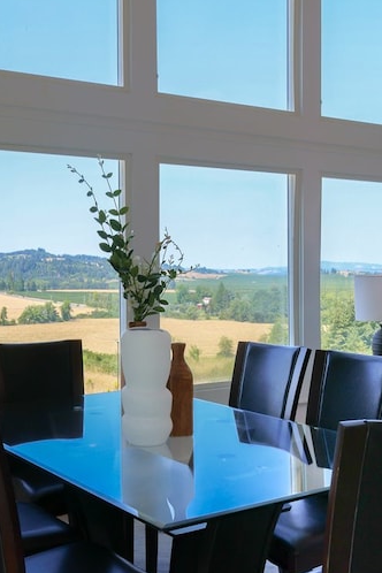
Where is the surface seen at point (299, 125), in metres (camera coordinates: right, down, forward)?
(0.76, -1.12, 5.31)

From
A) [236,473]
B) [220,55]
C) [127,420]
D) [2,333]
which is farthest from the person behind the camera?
[220,55]

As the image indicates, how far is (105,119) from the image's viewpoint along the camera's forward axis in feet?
14.6

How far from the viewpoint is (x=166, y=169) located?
477 centimetres

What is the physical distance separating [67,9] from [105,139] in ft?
2.56

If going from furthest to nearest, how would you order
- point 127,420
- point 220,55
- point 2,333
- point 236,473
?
point 220,55, point 2,333, point 127,420, point 236,473

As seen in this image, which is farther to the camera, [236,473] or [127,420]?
[127,420]

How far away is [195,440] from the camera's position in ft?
8.41

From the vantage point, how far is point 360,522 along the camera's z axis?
160 centimetres

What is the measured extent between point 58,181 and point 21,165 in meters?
0.23

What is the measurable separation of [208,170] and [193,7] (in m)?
1.06

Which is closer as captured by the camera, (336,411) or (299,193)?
(336,411)

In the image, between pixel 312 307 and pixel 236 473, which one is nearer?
pixel 236 473

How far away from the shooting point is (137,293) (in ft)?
8.43

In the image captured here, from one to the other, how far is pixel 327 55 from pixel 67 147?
2.28 metres

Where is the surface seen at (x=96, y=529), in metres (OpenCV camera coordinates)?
(-0.35, 0.90, 2.82)

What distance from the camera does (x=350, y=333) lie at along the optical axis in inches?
225

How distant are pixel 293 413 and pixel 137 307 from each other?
3.27 feet

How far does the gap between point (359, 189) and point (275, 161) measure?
0.91 meters

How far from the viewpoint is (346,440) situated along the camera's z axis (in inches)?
60.3

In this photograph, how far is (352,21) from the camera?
18.7ft

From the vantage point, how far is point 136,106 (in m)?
4.57

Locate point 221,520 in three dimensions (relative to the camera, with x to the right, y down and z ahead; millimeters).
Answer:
(88, 676, 2209)
